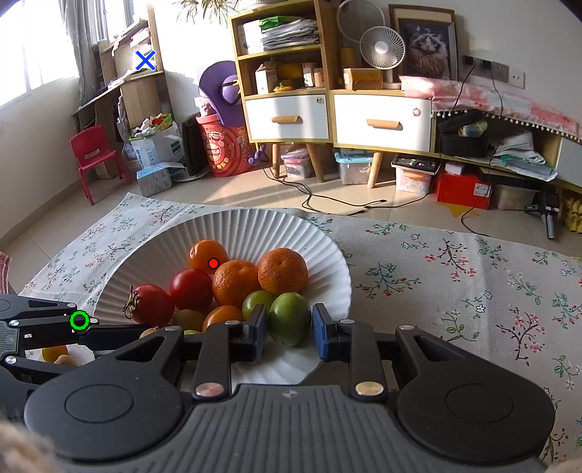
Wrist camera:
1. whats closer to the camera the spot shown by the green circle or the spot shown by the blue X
The spot shown by the green circle
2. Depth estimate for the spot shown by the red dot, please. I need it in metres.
0.218 m
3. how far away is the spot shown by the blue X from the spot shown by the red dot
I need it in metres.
1.950 m
